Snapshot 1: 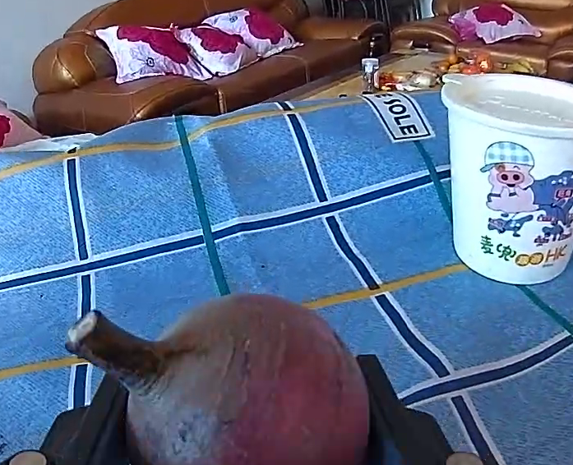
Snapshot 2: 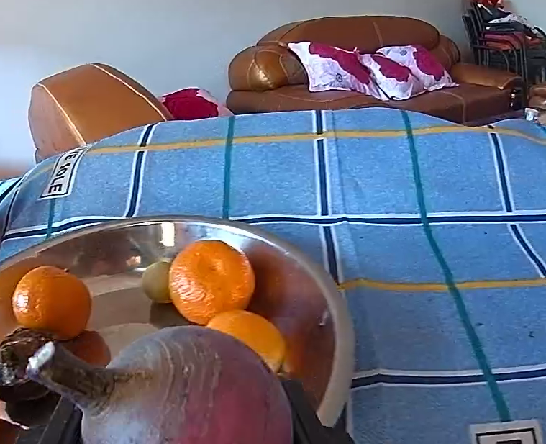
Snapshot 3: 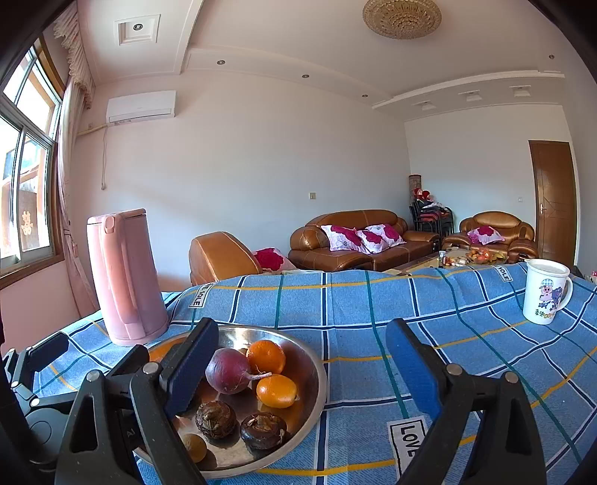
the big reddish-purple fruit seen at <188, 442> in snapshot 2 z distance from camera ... 73 mm
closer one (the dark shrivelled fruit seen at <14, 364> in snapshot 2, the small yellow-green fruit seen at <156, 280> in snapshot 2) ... the dark shrivelled fruit
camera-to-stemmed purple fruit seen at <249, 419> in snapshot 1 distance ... 79 mm
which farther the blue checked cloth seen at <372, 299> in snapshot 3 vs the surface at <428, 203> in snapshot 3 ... the surface at <428, 203> in snapshot 3
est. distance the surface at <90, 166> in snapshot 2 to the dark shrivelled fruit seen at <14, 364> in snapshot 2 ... 230 mm
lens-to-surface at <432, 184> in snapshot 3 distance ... 3775 mm
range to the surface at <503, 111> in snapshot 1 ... 234 mm
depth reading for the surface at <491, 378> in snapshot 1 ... 203 mm
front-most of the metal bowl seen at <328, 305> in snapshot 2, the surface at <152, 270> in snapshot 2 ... the metal bowl seen at <328, 305> in snapshot 2
